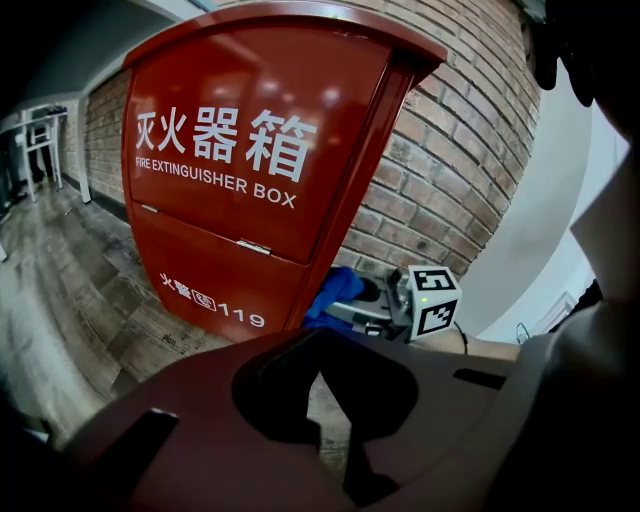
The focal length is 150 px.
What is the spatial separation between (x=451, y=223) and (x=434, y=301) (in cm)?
32.0

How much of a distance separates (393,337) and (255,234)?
8.46 inches

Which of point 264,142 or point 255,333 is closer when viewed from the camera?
point 264,142

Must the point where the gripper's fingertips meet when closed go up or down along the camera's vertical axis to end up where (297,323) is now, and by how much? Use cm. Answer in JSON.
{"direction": "down", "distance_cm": 5.6}

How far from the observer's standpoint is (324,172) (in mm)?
104

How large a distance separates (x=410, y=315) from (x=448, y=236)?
33.0 cm

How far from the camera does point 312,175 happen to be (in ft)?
0.35

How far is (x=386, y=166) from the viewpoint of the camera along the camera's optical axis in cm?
28.5

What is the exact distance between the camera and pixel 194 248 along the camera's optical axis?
0.16 meters

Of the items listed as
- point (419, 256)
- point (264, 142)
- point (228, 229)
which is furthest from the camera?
point (419, 256)

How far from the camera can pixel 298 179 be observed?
0.11 m

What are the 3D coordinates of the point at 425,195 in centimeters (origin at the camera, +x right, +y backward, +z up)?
(25.3, -30.4, 13.9)

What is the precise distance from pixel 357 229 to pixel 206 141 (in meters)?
0.34

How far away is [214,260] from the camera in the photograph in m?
0.17

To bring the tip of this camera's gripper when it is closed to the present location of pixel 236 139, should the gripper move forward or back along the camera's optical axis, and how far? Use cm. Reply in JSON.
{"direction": "back", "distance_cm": 1.8}

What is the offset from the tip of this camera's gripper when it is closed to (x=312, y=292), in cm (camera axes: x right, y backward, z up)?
(-1.6, -7.0, 0.6)

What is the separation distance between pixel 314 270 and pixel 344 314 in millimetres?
79

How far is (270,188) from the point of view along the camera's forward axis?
0.373ft

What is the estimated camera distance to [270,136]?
90 millimetres

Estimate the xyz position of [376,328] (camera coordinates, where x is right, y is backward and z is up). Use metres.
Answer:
(0.081, -0.195, -0.106)

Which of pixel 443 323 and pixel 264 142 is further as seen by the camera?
pixel 443 323

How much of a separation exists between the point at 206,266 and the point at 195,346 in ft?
0.91

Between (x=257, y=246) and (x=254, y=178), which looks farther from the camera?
(x=257, y=246)

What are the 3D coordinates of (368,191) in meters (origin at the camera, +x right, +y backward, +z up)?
(0.112, -0.319, 0.141)

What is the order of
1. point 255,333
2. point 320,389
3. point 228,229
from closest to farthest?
point 228,229 → point 255,333 → point 320,389

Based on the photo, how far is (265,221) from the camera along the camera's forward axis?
0.13 metres

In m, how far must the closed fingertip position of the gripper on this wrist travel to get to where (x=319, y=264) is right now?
0.06
